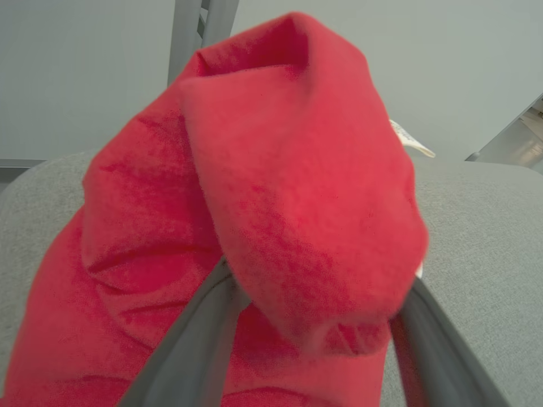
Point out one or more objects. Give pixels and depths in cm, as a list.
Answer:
- seat (505, 254): 28.6 cm

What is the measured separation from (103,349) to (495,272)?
0.329m

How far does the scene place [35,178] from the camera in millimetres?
220

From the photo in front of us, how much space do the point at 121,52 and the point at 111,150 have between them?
38.5cm

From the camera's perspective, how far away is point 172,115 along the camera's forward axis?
0.361ft

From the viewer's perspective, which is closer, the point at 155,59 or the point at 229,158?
the point at 229,158

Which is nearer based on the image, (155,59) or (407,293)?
(407,293)

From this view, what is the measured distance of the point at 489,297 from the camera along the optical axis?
0.759ft

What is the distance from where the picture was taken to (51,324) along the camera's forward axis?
10.8 cm

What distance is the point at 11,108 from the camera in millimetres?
426

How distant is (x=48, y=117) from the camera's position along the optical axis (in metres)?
0.452

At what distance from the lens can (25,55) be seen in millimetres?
379

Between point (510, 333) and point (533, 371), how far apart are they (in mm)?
31

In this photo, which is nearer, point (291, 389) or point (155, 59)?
point (291, 389)

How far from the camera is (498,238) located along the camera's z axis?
30.2cm

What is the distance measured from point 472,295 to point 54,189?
0.344m

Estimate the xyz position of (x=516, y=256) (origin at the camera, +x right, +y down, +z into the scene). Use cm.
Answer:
(28.7, 6.2, 29.1)

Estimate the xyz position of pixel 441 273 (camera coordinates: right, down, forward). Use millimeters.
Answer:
(152, 63, 233)
